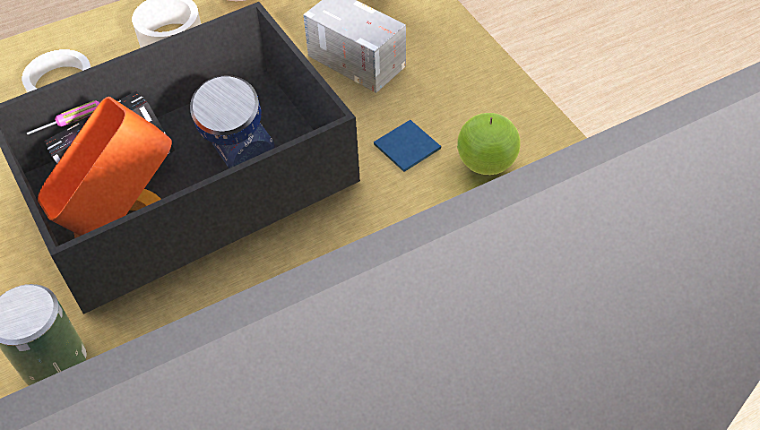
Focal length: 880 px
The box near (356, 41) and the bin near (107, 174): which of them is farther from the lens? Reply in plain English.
Of the box near (356, 41) and the bin near (107, 174), the one farther from the camera is the box.
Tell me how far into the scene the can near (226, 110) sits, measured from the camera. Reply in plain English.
The range from the camera to the can near (226, 110) is 108.8 cm.
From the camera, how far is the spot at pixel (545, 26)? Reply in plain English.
In camera coordinates, the spot at pixel (545, 26) has a depth of 271.5 cm.
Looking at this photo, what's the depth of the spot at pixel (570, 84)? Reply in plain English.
The distance between the lens and the spot at pixel (570, 84) is 255.6 cm.
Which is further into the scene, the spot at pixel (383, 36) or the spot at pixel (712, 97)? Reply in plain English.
Between the spot at pixel (383, 36) and the spot at pixel (712, 97), the more distant from the lens is the spot at pixel (383, 36).
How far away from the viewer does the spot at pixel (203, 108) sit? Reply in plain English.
The spot at pixel (203, 108) appears at a camera distance of 108.9 cm.
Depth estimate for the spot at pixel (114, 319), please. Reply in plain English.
Relative to the camera, the spot at pixel (114, 319) sits at a depth of 103.6 cm.
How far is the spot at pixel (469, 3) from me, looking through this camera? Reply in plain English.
The estimated depth of the spot at pixel (469, 3) from the camera is 279.3 cm.
